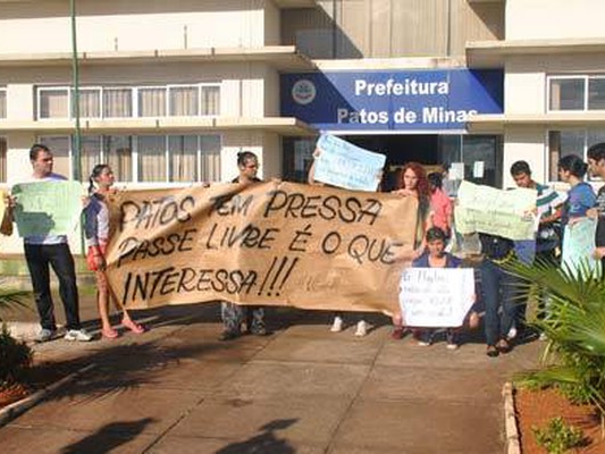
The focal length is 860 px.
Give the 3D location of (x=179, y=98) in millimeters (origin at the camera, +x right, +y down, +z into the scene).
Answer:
(-2745, -2886, 19399)

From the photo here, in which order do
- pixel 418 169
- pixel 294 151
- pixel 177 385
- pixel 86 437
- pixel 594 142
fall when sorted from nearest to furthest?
pixel 86 437
pixel 177 385
pixel 418 169
pixel 594 142
pixel 294 151

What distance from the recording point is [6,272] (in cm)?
1437

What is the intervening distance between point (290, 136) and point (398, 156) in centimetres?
273

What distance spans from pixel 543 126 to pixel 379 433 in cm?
1283

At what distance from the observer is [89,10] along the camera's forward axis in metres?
19.7

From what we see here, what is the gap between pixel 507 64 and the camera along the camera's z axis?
17522mm

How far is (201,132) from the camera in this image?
19.3 meters

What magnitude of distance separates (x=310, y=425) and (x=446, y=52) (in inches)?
606

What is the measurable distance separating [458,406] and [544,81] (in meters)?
12.3

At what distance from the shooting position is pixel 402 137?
20.8 m

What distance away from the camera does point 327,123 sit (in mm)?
19994

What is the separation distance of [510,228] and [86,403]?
407 cm

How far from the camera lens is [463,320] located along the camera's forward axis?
825 centimetres

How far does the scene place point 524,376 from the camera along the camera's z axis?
5.45 meters

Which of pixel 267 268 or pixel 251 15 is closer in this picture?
pixel 267 268

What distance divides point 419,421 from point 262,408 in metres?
1.19

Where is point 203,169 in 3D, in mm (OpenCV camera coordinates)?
(-2228, -1293, 19533)

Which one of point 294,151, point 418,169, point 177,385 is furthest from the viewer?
point 294,151

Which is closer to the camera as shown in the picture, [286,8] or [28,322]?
[28,322]

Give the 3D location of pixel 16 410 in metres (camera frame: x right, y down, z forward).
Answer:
(-2.11, 1.35, 6.41)

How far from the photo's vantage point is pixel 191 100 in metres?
19.3
